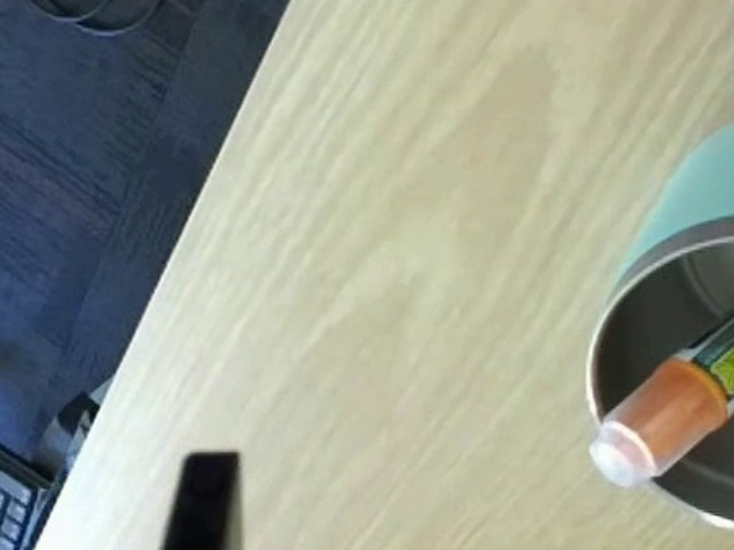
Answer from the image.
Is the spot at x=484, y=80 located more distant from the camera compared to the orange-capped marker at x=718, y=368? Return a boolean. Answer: true
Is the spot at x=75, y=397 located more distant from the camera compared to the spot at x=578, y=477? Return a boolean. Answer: true
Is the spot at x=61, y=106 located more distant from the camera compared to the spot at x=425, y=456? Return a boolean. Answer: true
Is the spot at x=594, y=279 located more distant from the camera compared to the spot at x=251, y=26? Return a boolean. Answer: false
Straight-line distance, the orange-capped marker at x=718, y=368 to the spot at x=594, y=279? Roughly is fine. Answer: Estimated: 0.12m.
